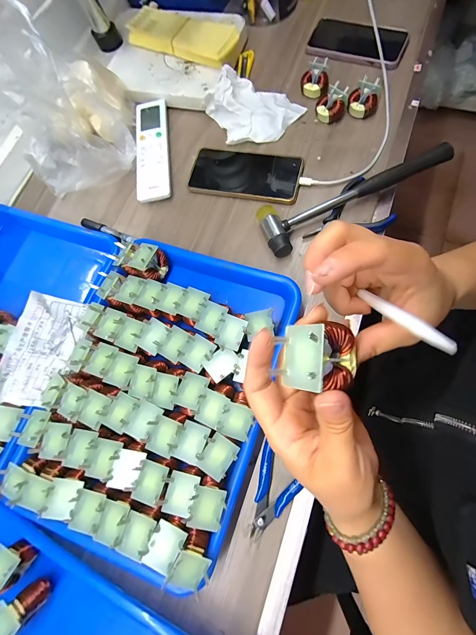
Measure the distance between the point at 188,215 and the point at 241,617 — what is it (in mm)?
476

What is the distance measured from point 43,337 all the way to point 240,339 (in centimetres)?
22.3

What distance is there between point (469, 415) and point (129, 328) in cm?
33.7

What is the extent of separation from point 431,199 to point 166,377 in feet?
5.14

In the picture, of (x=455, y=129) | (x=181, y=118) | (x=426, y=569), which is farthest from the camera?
(x=455, y=129)

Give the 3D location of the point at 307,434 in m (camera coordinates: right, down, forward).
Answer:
(0.045, 0.070, 0.170)

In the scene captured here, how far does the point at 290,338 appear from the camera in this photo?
6.53 inches

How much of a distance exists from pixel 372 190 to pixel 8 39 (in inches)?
17.95

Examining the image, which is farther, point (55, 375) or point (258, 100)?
point (258, 100)

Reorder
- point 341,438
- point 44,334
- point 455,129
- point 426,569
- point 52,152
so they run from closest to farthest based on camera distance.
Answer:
point 341,438 < point 426,569 < point 44,334 < point 52,152 < point 455,129

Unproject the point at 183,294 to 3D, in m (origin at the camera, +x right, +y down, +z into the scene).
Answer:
(-0.056, -0.029, 0.348)

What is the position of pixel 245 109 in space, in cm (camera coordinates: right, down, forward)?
(1.8, -32.2, 43.3)

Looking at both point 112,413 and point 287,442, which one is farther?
point 112,413

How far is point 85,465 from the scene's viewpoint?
320 mm

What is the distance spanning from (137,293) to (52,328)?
10.0cm

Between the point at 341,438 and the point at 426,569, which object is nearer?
the point at 341,438

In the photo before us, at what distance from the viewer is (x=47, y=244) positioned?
0.47 m

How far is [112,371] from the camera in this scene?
0.34m

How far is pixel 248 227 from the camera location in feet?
1.31

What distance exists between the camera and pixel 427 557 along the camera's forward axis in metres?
0.19

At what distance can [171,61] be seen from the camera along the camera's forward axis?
486 mm

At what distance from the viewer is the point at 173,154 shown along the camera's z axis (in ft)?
1.55

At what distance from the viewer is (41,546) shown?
12.86 inches
